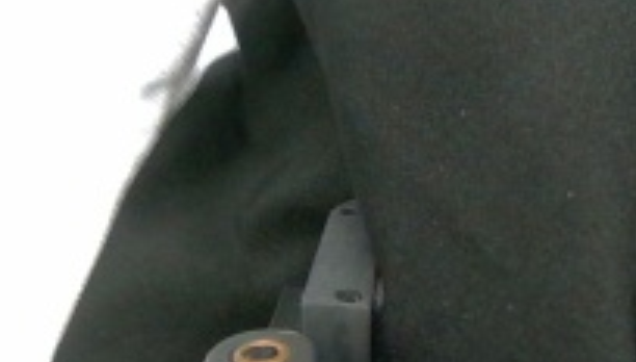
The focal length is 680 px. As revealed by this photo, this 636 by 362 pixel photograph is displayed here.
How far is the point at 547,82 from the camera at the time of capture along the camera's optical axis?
7.8 centimetres

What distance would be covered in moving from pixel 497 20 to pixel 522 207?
23mm

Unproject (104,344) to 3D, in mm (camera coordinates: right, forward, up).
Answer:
(-37, 124, -29)

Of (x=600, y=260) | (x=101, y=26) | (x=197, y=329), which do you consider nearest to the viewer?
(x=600, y=260)

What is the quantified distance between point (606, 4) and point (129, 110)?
4.80 inches

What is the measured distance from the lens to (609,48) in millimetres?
79

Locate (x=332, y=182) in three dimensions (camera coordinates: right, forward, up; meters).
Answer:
(0.003, 0.122, 0.000)

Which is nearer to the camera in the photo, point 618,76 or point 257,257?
point 618,76

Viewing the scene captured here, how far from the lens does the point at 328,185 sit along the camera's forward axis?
12.2 cm

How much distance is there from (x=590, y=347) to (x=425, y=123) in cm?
3.3

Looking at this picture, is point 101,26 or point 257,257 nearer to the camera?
point 257,257

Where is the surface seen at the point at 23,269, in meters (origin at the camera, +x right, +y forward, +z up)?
(-0.062, 0.156, -0.020)

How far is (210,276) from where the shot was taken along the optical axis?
0.411 ft

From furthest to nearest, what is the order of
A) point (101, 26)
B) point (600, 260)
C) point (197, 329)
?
1. point (101, 26)
2. point (197, 329)
3. point (600, 260)

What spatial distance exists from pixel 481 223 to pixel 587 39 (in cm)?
2.6

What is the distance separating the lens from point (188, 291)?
12.5cm

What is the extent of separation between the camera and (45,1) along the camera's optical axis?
0.612 ft

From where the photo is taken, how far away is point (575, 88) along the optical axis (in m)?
0.08

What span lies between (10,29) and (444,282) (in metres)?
0.15

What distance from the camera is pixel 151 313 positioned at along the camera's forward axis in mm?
125

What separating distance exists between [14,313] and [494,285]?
0.12m

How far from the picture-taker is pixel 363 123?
87 millimetres
